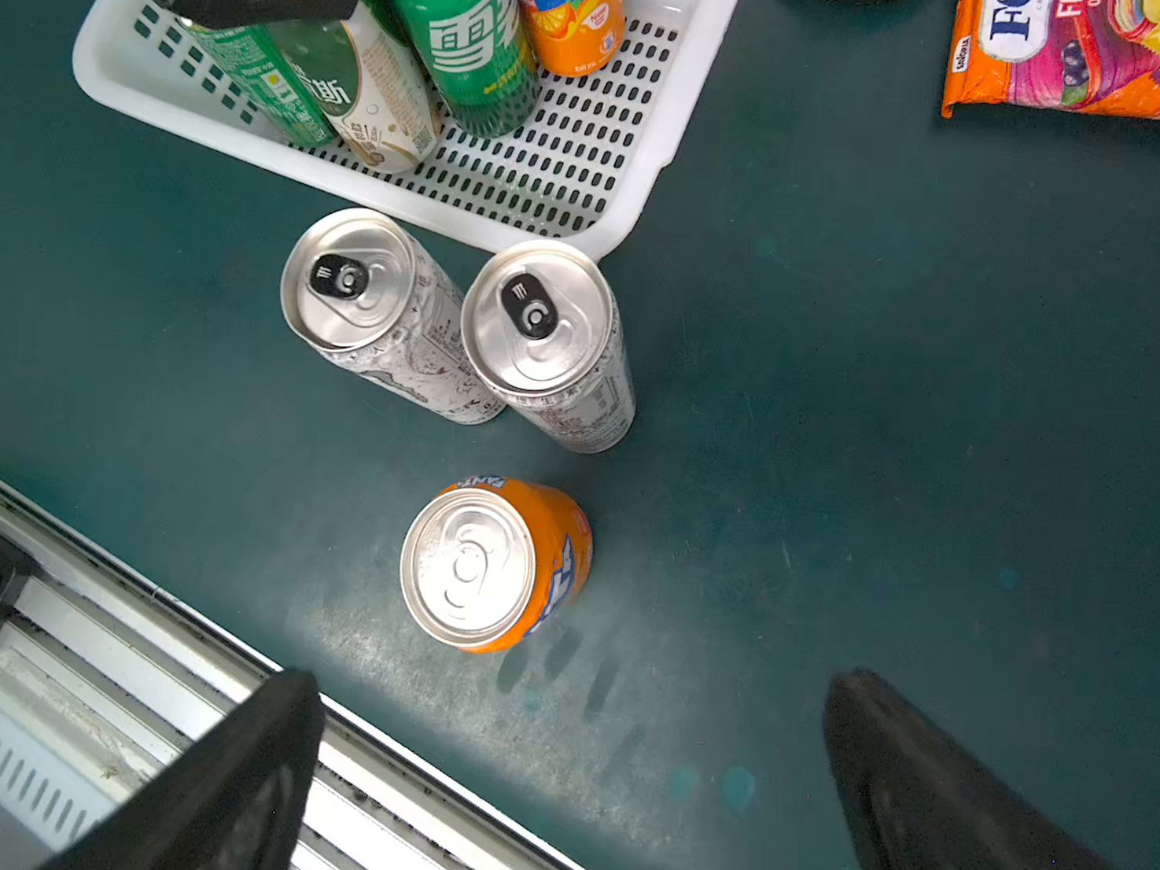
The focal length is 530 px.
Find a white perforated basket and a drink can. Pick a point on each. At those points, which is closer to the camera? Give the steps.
White perforated basket: at (565, 178), depth ~ 36.1 cm
Drink can: at (496, 555), depth ~ 20.2 cm
Comparison: 20.2 < 36.1
Answer: drink can
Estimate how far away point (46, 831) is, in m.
0.319
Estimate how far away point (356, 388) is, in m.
0.356
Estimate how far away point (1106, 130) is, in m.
0.318
